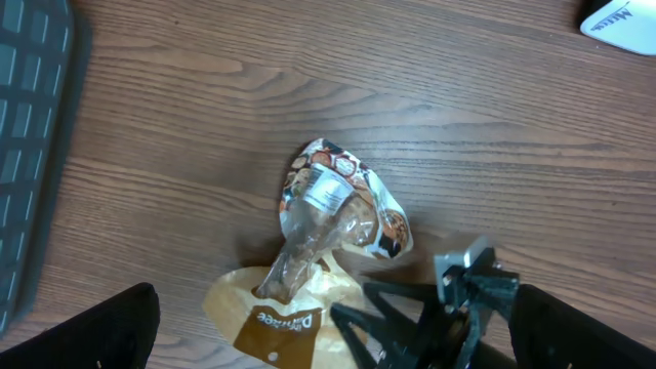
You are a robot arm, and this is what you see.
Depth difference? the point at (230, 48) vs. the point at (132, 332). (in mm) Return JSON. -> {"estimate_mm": 235}
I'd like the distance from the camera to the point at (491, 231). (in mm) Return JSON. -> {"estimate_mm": 337}
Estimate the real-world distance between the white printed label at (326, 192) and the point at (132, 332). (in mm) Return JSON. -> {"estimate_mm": 212}
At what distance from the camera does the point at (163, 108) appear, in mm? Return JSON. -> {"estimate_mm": 322}
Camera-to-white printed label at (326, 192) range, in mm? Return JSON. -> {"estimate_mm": 288}
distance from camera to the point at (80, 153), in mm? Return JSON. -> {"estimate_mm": 324}
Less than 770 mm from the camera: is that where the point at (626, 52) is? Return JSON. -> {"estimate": true}
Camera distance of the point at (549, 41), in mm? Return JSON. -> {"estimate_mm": 322}
